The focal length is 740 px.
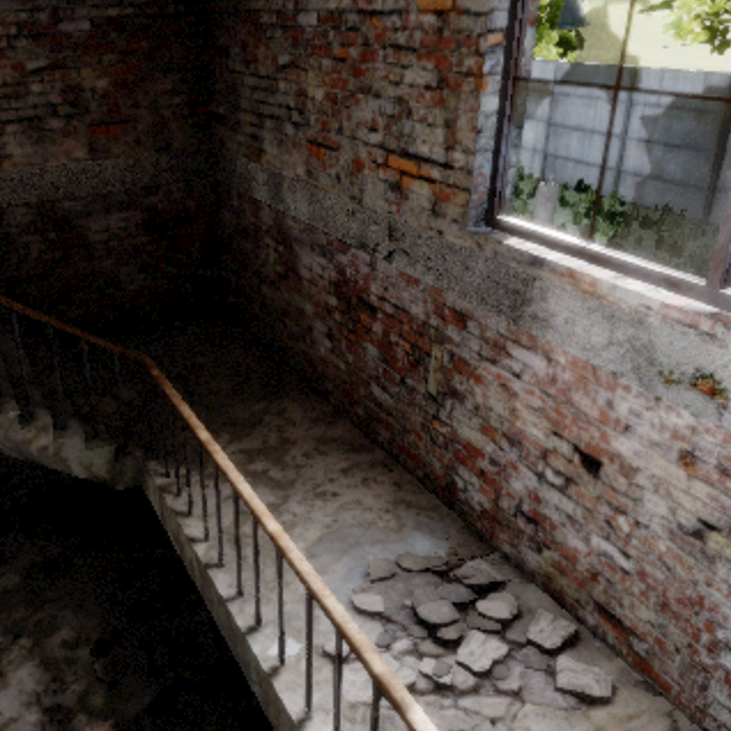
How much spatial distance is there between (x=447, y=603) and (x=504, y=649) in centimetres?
35

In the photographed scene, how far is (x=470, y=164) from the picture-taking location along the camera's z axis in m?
4.01

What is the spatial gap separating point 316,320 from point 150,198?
2.25 m

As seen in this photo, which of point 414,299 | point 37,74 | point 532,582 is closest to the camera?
point 532,582

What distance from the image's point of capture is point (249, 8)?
18.7 feet

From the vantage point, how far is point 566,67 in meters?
23.9

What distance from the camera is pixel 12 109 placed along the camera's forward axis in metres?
5.79

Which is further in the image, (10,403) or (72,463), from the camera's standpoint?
(72,463)

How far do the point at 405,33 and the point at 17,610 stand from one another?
5503 millimetres

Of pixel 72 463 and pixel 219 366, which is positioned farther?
pixel 219 366

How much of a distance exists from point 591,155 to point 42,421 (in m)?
22.3

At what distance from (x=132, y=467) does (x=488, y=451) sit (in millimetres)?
2453

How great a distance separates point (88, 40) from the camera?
5.93m

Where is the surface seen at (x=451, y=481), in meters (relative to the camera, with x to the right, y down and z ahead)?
(0.49, 0.72, 4.79)

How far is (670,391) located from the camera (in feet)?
10.9

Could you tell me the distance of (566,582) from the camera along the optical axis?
412 cm

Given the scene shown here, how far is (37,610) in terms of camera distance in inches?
239

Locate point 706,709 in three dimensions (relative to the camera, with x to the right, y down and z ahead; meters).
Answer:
(1.42, 1.48, 3.55)

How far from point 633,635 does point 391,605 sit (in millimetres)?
1137

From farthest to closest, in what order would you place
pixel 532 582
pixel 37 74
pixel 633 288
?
pixel 37 74, pixel 532 582, pixel 633 288

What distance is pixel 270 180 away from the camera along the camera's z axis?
604cm

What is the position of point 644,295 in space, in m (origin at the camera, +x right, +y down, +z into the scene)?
(1.11, -0.29, 3.32)

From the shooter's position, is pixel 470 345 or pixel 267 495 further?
pixel 267 495
